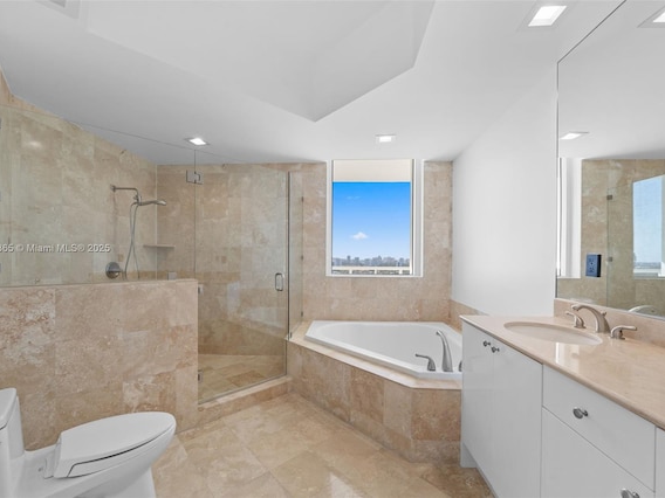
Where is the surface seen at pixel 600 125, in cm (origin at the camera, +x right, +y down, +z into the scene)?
(127, -59, 138)

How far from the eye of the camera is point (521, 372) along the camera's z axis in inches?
44.7

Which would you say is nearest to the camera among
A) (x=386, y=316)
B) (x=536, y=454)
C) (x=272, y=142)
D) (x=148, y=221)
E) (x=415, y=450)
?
(x=536, y=454)

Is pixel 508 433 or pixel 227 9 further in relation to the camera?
pixel 227 9

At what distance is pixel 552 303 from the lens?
1661 millimetres

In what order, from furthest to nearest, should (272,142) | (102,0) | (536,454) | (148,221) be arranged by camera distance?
(272,142)
(148,221)
(102,0)
(536,454)

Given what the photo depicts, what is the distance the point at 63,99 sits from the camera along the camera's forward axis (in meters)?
1.90

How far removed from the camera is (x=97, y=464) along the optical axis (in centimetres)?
117

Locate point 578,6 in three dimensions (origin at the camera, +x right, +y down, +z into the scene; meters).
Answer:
(1.04, -1.02, 1.23)

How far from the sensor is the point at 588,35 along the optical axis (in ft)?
4.54

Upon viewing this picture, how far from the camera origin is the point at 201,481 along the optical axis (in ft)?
5.28

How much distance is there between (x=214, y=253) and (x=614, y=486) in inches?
99.9

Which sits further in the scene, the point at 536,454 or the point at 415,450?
the point at 415,450

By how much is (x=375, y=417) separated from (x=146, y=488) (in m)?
1.27

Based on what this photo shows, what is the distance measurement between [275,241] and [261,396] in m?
1.38

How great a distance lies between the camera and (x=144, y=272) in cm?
201

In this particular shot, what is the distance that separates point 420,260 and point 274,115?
207cm

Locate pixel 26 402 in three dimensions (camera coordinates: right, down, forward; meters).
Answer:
(-1.63, 0.82, 1.58)

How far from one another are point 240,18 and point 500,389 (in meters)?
2.21

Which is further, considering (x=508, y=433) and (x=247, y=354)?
(x=247, y=354)

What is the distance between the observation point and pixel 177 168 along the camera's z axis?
7.78 ft

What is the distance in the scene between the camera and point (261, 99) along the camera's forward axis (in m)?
1.88

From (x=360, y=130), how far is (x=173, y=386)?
7.71 feet
